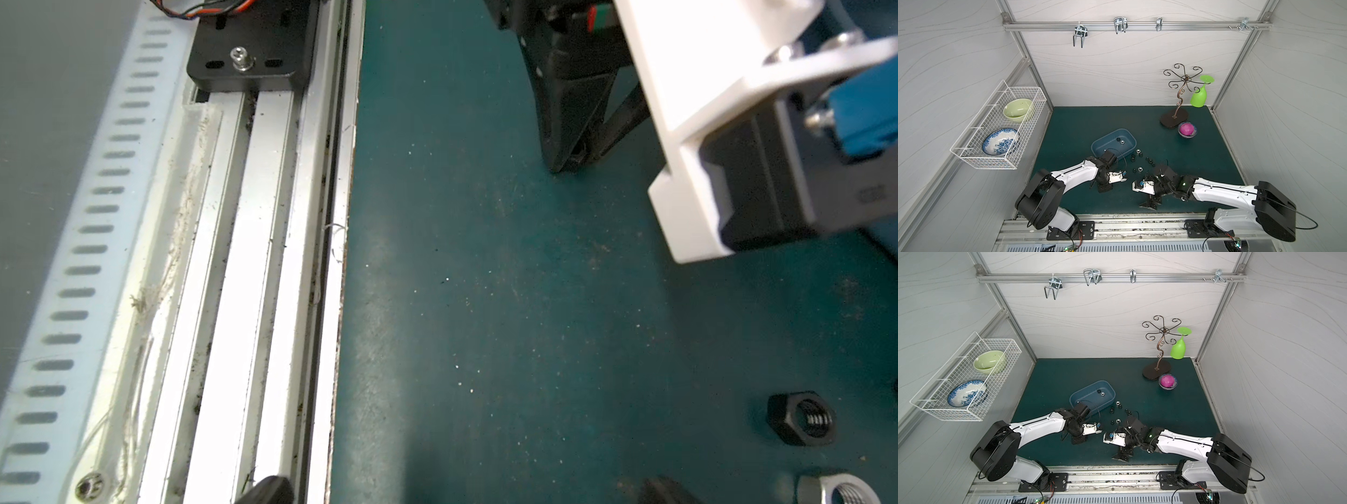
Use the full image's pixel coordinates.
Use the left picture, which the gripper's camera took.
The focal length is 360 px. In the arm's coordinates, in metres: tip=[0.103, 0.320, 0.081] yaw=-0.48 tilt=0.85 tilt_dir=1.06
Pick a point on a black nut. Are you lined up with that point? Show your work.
Black nut: at (802, 416)
Where the gripper would land, going straight down: (454, 479)
Error right in the image ≈ 0.161 m
Error up in the image ≈ 0.026 m
Image right, in the arm's axes = (cos(yaw), sin(yaw)) = (cos(-0.48), sin(-0.48)) = (0.887, -0.462)
Image up, in the arm's axes = (-sin(yaw), cos(yaw)) = (0.462, 0.887)
Move = error right * image right + error up * image up = 0.161 * (0.887, -0.462) + 0.026 * (0.462, 0.887) = (0.155, -0.051) m
Goal = tip + move = (0.103, 0.320) + (0.155, -0.051) = (0.258, 0.269) m
Length of the move = sqrt(0.155^2 + (-0.051)^2) = 0.163 m
Lined up (within 0.02 m)? 0.163 >= 0.02, so no
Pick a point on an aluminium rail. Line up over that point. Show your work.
Aluminium rail: at (267, 258)
Where the gripper would land, going straight down: (454, 479)
Error right in the image ≈ -0.101 m
Error up in the image ≈ 0.099 m
Image right, in the arm's axes = (cos(yaw), sin(yaw)) = (cos(-0.48), sin(-0.48)) = (0.887, -0.462)
Image up, in the arm's axes = (-sin(yaw), cos(yaw)) = (0.462, 0.887)
Move = error right * image right + error up * image up = -0.101 * (0.887, -0.462) + 0.099 * (0.462, 0.887) = (-0.044, 0.134) m
Goal = tip + move = (0.103, 0.320) + (-0.044, 0.134) = (0.059, 0.454) m
Length of the move = sqrt((-0.044)^2 + 0.134^2) = 0.141 m
Lined up to begin with (within 0.02 m)? 0.141 >= 0.02, so no
